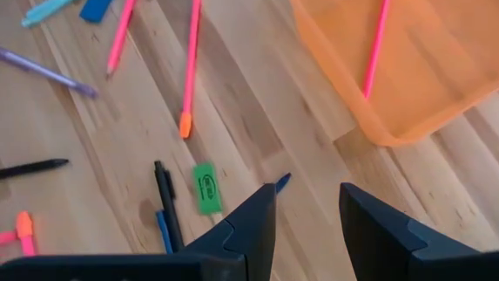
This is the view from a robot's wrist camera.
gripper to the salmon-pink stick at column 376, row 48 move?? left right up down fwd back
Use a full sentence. The move that takes the tool tip to the salmon-pink stick at column 376, row 48, in its own frame, is 8.8 centimeters right, 4.8 centimeters up and 22.3 centimeters forward.
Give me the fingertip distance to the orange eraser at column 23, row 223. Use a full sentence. From the fingertips, the distance to the orange eraser at column 23, row 223 comes to 32.5 centimeters.
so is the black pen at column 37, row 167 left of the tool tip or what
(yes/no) Yes
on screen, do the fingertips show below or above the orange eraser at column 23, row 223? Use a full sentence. The fingertips appear above the orange eraser at column 23, row 223 in the photo.
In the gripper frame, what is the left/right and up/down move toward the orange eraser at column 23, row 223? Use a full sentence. The sideways and vertical offset from the gripper's axis to the orange eraser at column 23, row 223 is 27.1 centimeters left and 11.4 centimeters down.
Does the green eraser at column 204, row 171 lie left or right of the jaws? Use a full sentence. From the hand's current position, the green eraser at column 204, row 171 is to the left.
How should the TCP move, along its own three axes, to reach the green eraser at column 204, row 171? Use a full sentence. In the end effector's own frame, reaching the green eraser at column 204, row 171 takes a move of 9.3 centimeters left, 6.9 centimeters down and 16.4 centimeters forward.
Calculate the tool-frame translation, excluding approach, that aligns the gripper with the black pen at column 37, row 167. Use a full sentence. Aligning the claw with the black pen at column 37, row 167 in the tool frame takes 26.5 centimeters left and 6.5 centimeters down.
